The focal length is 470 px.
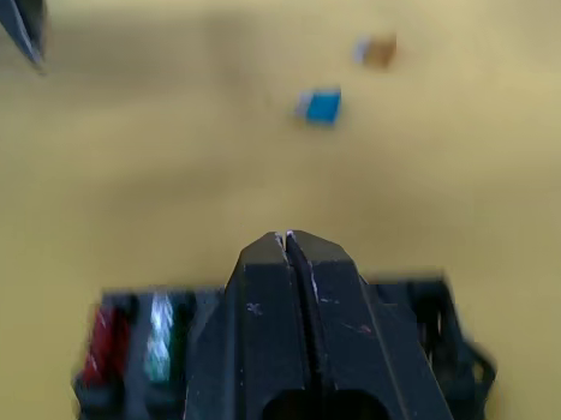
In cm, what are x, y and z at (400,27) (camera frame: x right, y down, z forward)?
(5.8, -8.8, 23.1)

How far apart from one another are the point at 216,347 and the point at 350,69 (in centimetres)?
17.5

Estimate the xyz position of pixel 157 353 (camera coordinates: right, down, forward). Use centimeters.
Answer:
(-2.8, 3.3, 10.6)

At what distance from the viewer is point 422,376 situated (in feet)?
0.210

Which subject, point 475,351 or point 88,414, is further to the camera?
point 475,351

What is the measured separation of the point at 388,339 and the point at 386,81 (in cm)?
16.1

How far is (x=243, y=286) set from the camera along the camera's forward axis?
0.236ft

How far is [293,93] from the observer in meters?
0.208

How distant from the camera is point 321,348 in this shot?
6.2cm

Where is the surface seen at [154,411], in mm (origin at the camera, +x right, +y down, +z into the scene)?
(-28, 44, 102)

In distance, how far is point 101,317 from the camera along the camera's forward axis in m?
0.115

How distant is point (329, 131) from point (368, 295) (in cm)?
12.6

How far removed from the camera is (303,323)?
0.220 feet

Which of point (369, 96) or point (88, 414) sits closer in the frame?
point (88, 414)

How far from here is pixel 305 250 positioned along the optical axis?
8.5cm

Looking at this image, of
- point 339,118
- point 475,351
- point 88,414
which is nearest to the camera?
point 88,414

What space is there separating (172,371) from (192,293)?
0.076 feet

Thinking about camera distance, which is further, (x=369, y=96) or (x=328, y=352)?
(x=369, y=96)

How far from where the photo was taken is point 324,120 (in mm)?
194

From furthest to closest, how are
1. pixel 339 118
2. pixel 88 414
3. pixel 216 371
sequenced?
pixel 339 118
pixel 88 414
pixel 216 371

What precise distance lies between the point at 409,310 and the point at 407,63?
0.444 ft

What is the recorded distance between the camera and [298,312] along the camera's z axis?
6.8cm
